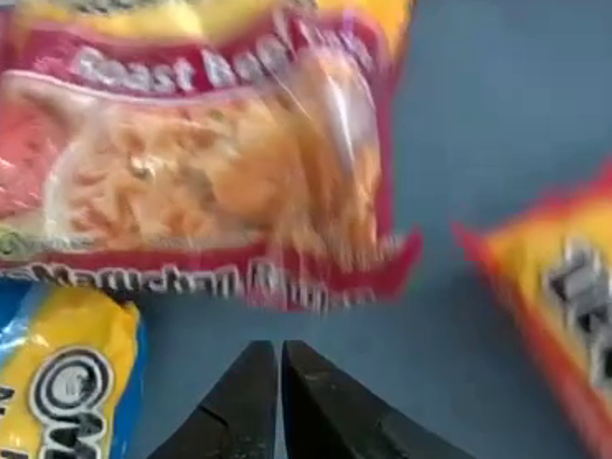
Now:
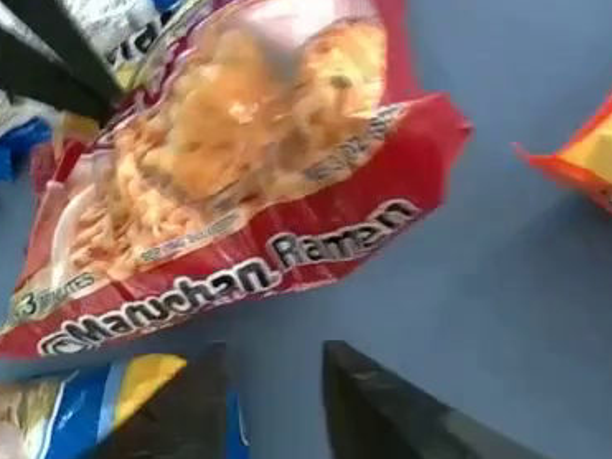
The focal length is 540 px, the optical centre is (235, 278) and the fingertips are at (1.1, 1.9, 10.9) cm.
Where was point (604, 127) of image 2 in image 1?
[521, 234]
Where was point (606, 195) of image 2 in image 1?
[503, 284]
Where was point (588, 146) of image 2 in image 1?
[505, 242]
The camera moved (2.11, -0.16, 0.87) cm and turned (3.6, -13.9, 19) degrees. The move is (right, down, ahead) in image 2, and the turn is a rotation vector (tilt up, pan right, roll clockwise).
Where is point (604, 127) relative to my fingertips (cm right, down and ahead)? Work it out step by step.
Match in image 1: (521, 234)
Lens distortion: small
Without the rotation = (521, 234) rotated by (-3.6, 13.9, -19) degrees = (679, 133)
Parallax in x = 679 − 604 = 75 px
Pixels from centre = 679 − 235 = 444 px
Depth = (focal length × move right − pixels from centre × move ahead) ÷ parallax = (540 × 2.11 − 444 × 0.87) ÷ 75 = (1139.4 − 386.28) ÷ 75 = 753.12 ÷ 75 = 10.0 cm
Right of the camera = (x − centre x) × depth ÷ focal length = (604 − 235) × 10.0 ÷ 540 = 6.8 cm
Down from the camera = (y − centre y) × depth ÷ focal length = (127 − 278) × 10.0 ÷ 540 = -2.8 cm
From the fingertips = (right, down, depth) − fingertips = (6.8, -2.8, 10.0) − (1.1, 1.9, 10.9) = (5.7, -4.7, -0.9) cm
Is that point where the fingertips would close? no
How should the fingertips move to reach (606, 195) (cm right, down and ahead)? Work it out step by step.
Match in image 1: (503, 284)
Lens distortion: small
Without the rotation = (503, 284) rotated by (-3.6, 13.9, -19) degrees = (679, 195)
Parallax in x = 679 − 606 = 73 px
Pixels from centre = 679 − 235 = 444 px
Depth = (focal length × move right − pixels from centre × move ahead) ÷ parallax = (540 × 2.11 − 444 × 0.87) ÷ 73 = (1139.4 − 386.28) ÷ 73 = 753.12 ÷ 73 = 10.3 cm
Right of the camera = (x − centre x) × depth ÷ focal length = (606 − 235) × 10.3 ÷ 540 = 7.1 cm
Down from the camera = (y − centre y) × depth ÷ focal length = (195 − 278) × 10.3 ÷ 540 = -1.6 cm
From the fingertips = (right, down, depth) − fingertips = (7.1, -1.6, 10.3) − (1.1, 1.9, 10.9) = (6.0, -3.5, -0.6) cm
Is that point where the fingertips would close? no
